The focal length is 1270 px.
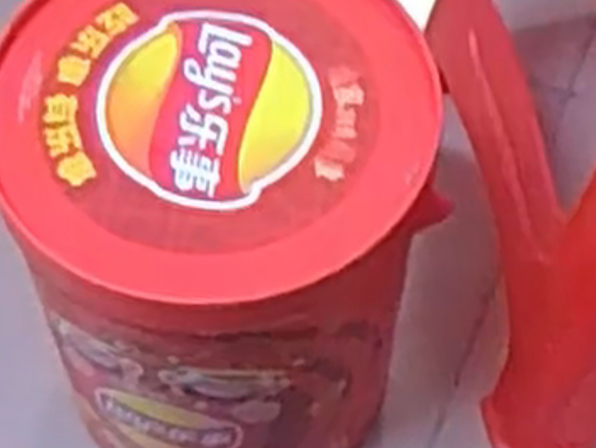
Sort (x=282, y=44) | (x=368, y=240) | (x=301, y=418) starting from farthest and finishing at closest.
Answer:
(x=301, y=418), (x=282, y=44), (x=368, y=240)

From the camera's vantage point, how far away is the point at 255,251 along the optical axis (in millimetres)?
667

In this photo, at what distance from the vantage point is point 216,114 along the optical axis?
707 millimetres

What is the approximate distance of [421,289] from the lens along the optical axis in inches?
43.71

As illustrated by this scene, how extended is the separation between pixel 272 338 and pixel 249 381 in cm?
5.8

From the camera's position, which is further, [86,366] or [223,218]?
[86,366]

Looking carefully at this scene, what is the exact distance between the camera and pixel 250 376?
2.424 feet

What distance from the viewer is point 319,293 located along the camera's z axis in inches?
26.34

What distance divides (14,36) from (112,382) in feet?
0.725

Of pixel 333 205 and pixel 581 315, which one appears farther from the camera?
pixel 581 315

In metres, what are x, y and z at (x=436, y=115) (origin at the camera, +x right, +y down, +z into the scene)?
(0.077, -0.060, 0.715)

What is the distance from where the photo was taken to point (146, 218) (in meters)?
0.671

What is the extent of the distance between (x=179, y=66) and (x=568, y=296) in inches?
12.48

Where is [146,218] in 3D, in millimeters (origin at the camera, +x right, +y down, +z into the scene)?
(-81, -3, 671)

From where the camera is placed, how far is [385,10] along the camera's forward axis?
74.0 cm

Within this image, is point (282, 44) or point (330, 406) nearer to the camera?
point (282, 44)

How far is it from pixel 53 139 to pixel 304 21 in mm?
169

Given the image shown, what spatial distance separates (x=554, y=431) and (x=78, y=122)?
1.450 ft

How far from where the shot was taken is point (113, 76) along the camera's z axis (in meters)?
0.720

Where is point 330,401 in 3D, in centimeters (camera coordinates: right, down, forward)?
(2.1, 11.6, 83.3)

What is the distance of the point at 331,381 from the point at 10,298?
92.2 centimetres

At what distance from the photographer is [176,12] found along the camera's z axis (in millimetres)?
741

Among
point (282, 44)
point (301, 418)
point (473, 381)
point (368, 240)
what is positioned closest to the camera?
point (368, 240)
